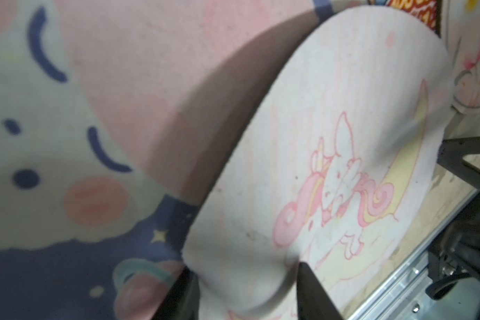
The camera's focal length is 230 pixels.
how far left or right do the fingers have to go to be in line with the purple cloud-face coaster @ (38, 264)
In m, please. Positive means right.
-0.06

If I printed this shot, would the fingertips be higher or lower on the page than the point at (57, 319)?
higher

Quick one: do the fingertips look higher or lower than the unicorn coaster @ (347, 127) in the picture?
lower

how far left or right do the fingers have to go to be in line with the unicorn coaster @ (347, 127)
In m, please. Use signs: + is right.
0.04

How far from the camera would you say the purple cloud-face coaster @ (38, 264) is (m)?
0.07

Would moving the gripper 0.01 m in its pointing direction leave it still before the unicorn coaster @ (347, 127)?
yep

